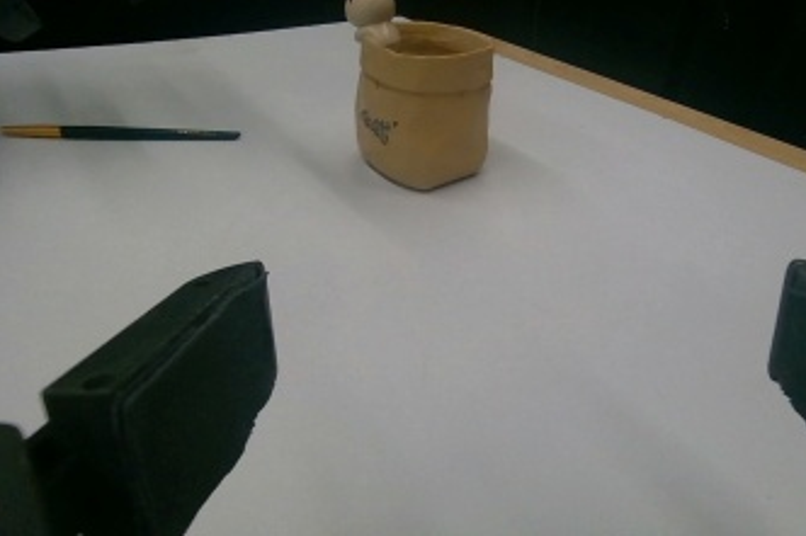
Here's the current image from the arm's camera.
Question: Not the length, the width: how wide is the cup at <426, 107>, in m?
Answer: Something like 0.074 m.

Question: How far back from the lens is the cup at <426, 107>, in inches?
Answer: Around 11.0 in.

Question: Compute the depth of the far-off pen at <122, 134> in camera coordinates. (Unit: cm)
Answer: Roughly 34.1 cm from the viewpoint.

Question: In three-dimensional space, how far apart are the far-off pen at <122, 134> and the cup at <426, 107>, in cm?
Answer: About 21.3 cm.

